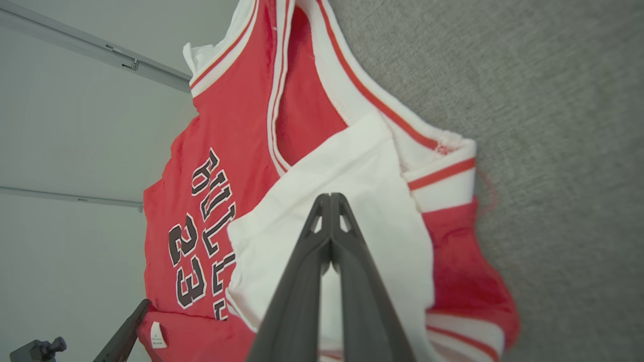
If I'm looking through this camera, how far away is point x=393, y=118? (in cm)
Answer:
10.3 centimeters from the camera.
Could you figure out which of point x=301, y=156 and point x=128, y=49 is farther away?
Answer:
point x=128, y=49
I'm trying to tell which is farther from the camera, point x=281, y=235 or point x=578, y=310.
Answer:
That would be point x=281, y=235.
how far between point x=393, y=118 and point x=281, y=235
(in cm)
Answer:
It's about 8.6 centimeters.
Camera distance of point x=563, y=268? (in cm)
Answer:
It's about 7.0 centimeters away.
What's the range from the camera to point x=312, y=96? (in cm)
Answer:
Its depth is about 14.1 centimeters.
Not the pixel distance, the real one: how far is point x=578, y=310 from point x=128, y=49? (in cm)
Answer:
About 87.4 centimeters apart.
